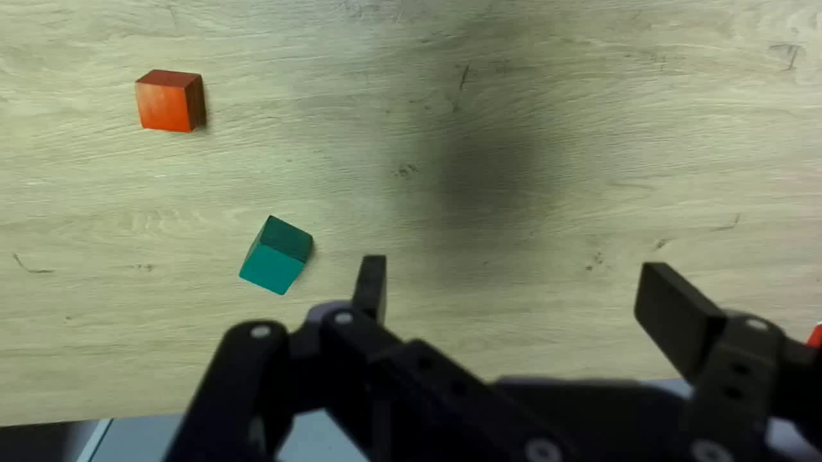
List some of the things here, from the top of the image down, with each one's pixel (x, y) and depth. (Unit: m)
- orange cube: [169, 101], 0.378 m
- teal cube: [279, 253], 0.457 m

